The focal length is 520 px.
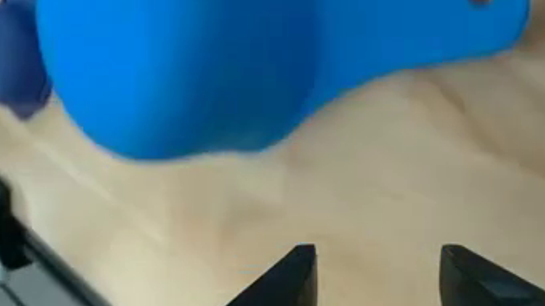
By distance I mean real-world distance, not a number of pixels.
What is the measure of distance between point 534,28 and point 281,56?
0.057 metres

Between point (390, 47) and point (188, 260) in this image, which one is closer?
point (390, 47)

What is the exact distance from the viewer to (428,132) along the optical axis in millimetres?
125

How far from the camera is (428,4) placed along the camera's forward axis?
0.115 metres

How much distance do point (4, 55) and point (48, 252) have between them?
11.0 centimetres

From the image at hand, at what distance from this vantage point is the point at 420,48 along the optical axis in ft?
0.388

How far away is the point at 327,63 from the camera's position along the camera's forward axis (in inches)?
5.28

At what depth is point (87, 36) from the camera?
12.8 cm

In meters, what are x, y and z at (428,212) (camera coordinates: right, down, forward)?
(0.040, 0.015, 0.128)

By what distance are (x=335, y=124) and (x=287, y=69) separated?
24mm

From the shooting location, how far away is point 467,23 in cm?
11.0

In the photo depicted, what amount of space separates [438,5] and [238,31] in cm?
4.5

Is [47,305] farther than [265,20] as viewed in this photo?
Yes

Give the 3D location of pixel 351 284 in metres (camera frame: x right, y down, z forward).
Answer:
(0.024, 0.039, 0.150)

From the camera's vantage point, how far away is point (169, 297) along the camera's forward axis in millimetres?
223

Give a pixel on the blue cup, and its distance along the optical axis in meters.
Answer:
(173, 20), 0.112 meters

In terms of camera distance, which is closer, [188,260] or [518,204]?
[518,204]

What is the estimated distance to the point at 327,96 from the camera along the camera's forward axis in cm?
13.9
